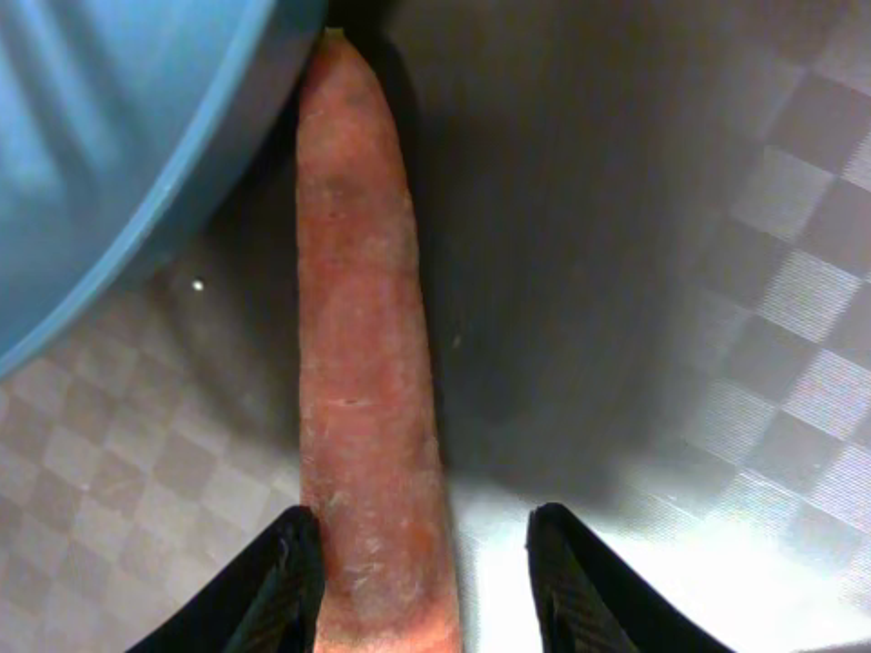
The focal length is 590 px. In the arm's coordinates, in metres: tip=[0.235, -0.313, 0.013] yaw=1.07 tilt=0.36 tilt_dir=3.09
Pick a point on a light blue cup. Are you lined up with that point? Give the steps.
Light blue cup: at (86, 109)
Spot straight below the gripper: (413, 535)
Error right in the picture ≈ -0.068 m
Error up in the picture ≈ 0.072 m
Picture right, in the arm's axes = (cos(yaw), sin(yaw)) = (cos(1.07), sin(1.07)) = (0.480, 0.877)
Picture up, in the arm's axes = (-sin(yaw), cos(yaw)) = (-0.877, 0.480)
Move = error right × picture right + error up × picture up = -0.068 × (0.480, 0.877) + 0.072 × (-0.877, 0.480) = (-0.096, -0.025) m
New position = tip + move = (0.235, -0.313) + (-0.096, -0.025) = (0.139, -0.338) m
Length of the move = √((-0.096)² + (-0.025)²) = 0.099 m
Lined up (within 0.02 m)? 0.099 ≥ 0.02, so no
